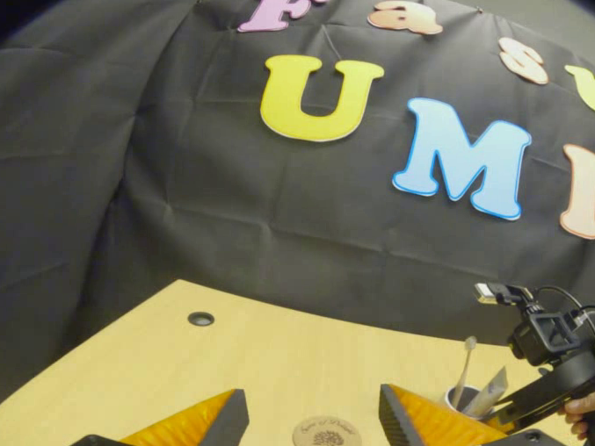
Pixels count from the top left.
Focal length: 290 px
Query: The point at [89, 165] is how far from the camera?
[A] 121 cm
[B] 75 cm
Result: B
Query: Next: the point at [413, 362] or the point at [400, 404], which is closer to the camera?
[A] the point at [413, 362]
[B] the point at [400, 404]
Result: B
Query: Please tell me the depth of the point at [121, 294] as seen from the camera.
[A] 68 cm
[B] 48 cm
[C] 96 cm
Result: C
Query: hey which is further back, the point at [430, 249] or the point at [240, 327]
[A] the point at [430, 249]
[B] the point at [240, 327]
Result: A
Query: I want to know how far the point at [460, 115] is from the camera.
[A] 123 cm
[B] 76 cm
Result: B
